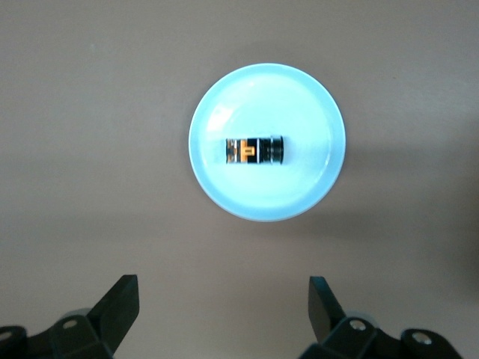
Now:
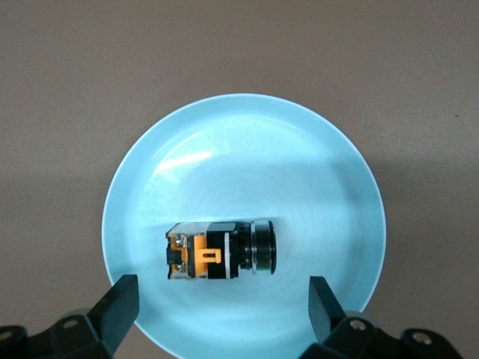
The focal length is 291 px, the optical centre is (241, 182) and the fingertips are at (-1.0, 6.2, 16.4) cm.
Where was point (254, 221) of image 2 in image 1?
[272, 136]
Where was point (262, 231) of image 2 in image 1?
[277, 141]
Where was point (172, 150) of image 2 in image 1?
[226, 96]
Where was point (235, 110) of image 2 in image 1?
[264, 73]
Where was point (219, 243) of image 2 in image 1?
[254, 143]
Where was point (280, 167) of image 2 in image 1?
[288, 107]
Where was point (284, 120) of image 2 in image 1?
[292, 79]
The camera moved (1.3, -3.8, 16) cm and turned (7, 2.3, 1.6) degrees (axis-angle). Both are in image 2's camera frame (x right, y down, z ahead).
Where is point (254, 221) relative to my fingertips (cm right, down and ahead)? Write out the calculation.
In image 1: (272, 136)
Lens distortion: small
Without the rotation = (272, 136) rotated by (-7, -2.3, -1.6) degrees = (259, 171)
Shift in y = 171 − 221 = -50 px
Pixels from centre = 171 − 182 = -11 px
Depth = (focal length × move down − pixels from centre × move ahead) / shift = (291 × (-3.8) − (-11) × 16) / (-50) = (-1105.8 − (-176)) / (-50) = -929.8 / (-50) = 18.6 cm
Right of the camera = (x − centre x) × depth / focal length = (254 − 241) × 18.6 / 291 = 0.8 cm
Down from the camera = (y − centre y) × depth / focal length = (221 − 182) × 18.6 / 291 = 2.5 cm
From the fingertips = (right, down, depth) − fingertips = (0.8, 2.5, 18.6) − (-1.0, 6.2, 16.4) = (1.8, -3.7, 2.2) cm
Between the fingers? no
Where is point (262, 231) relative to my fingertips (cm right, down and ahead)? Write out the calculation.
In image 1: (277, 141)
Lens distortion: small
Without the rotation = (277, 141) rotated by (-7, -2.3, -1.6) degrees = (264, 176)
Shift in y = 176 − 231 = -55 px
Pixels from centre = 176 − 182 = -6 px
Depth = (focal length × move down − pixels from centre × move ahead) / shift = (291 × (-3.8) − (-6) × 16) / (-55) = (-1105.8 − (-96)) / (-55) = -1009.8 / (-55) = 18.4 cm
Right of the camera = (x − centre x) × depth / focal length = (262 − 241) × 18.4 / 291 = 1.3 cm
Down from the camera = (y − centre y) × depth / focal length = (231 − 182) × 18.4 / 291 = 3.1 cm
From the fingertips = (right, down, depth) − fingertips = (1.3, 3.1, 18.4) − (-1.0, 6.2, 16.4) = (2.3, -3.1, 2.0) cm
Between the fingers? no
